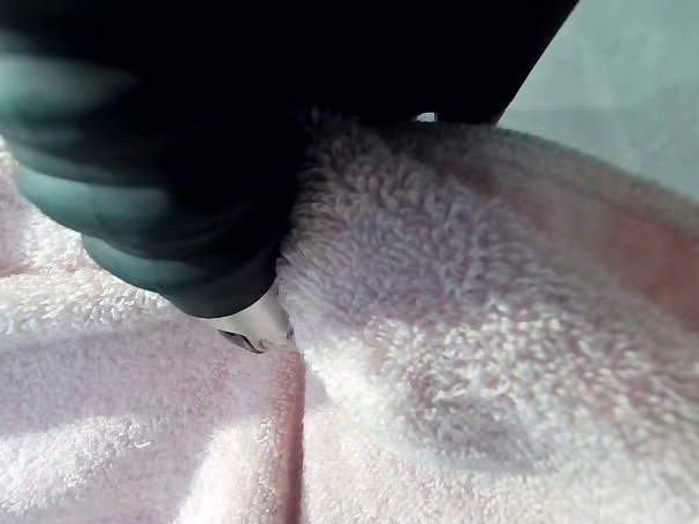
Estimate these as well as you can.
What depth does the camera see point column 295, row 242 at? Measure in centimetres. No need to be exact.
7 cm
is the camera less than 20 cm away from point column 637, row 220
yep
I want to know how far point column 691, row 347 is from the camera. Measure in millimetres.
77 mm
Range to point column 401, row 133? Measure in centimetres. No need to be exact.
8 cm
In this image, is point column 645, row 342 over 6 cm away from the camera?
yep
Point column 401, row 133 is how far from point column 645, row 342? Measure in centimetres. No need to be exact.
7 cm
